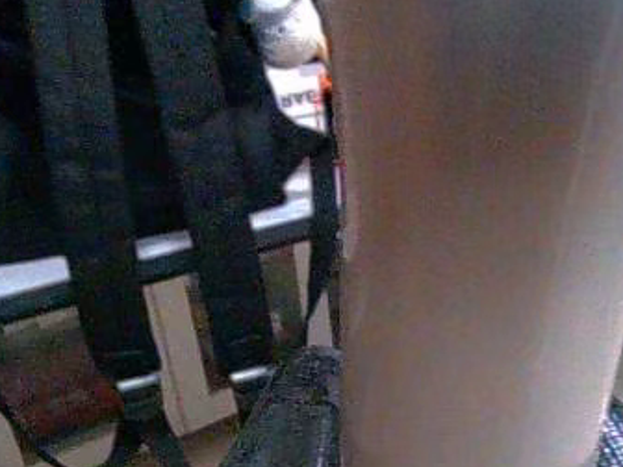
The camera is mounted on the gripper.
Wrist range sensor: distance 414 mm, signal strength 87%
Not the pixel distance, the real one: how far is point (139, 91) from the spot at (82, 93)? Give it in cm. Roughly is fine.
4 centimeters
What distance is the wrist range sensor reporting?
The wrist range sensor is reporting a distance of 414 mm.
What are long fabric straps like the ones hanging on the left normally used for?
Straps like those are normally used for carrying, holding or fastening things.
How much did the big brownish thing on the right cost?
I can't tell its price from a photo.
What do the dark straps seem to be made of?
Black woven fabric
